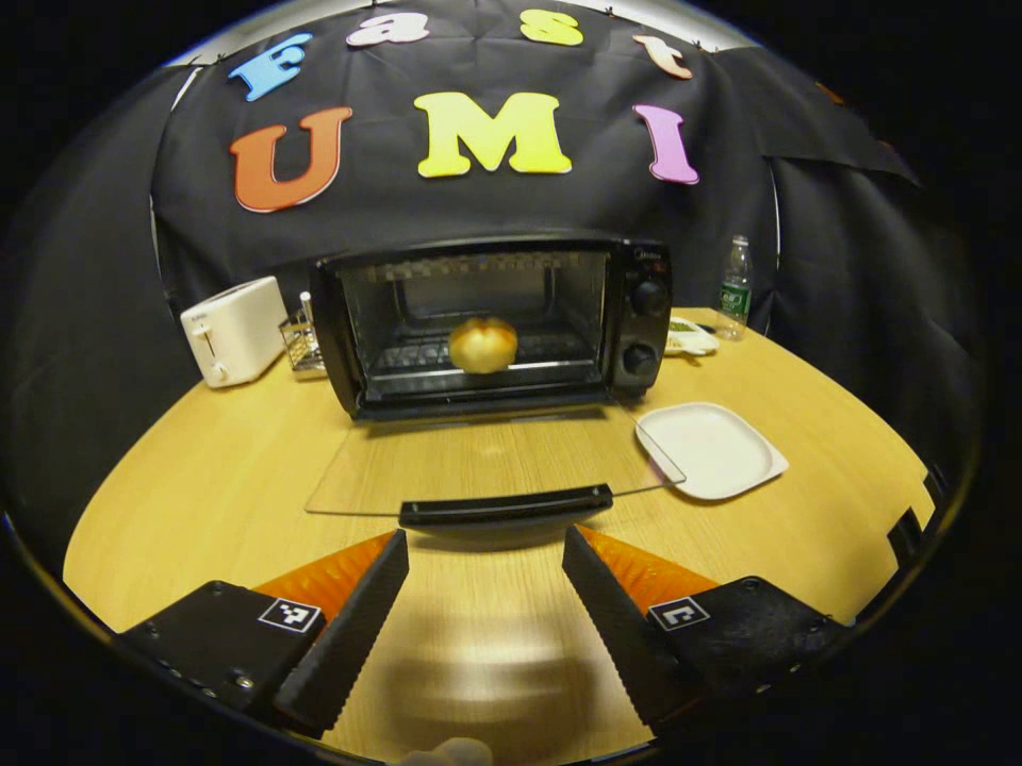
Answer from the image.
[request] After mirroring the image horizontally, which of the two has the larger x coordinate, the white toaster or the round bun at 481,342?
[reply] the white toaster
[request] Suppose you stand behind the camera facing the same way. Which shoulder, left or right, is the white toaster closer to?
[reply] left
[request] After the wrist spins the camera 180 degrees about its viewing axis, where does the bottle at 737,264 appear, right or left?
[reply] left
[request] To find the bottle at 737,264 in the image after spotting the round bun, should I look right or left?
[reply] right
